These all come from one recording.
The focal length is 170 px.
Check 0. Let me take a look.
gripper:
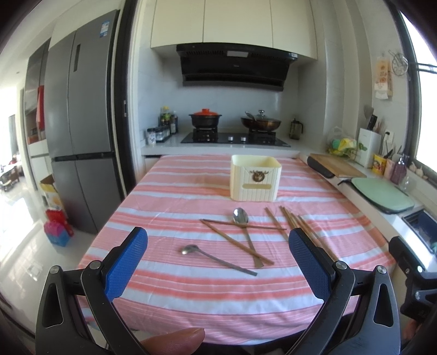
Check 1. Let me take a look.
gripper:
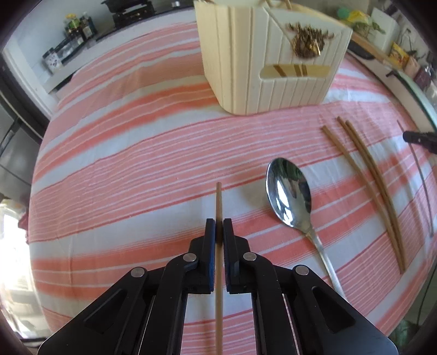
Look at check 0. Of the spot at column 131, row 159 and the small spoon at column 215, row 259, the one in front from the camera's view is the small spoon at column 215, row 259.
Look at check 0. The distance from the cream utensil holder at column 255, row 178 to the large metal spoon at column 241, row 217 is 0.137m.
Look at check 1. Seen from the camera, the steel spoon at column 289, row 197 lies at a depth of 0.123m.
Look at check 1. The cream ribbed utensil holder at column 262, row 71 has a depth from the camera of 0.119m.
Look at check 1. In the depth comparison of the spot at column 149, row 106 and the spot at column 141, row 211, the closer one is the spot at column 141, row 211.
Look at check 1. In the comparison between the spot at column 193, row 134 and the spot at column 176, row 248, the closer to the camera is the spot at column 176, row 248.
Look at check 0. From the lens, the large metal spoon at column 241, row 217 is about 0.452m away.
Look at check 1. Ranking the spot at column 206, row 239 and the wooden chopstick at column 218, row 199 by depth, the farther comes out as the wooden chopstick at column 218, row 199.
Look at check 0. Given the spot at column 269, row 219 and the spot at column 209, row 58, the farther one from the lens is the spot at column 209, row 58.
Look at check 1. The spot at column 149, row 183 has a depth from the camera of 0.155m.
